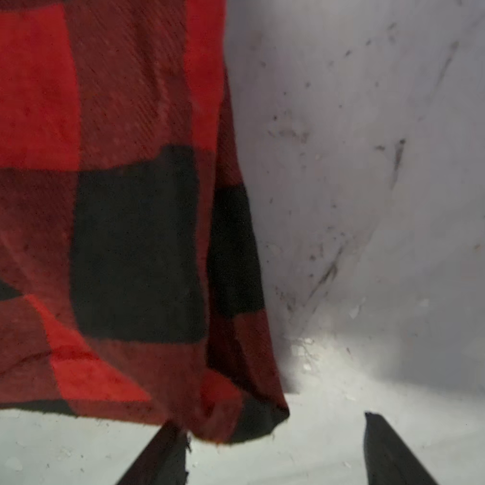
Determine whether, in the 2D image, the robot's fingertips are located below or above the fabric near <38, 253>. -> below
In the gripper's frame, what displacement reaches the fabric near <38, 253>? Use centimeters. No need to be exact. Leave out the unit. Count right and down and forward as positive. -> -6, -5, 2
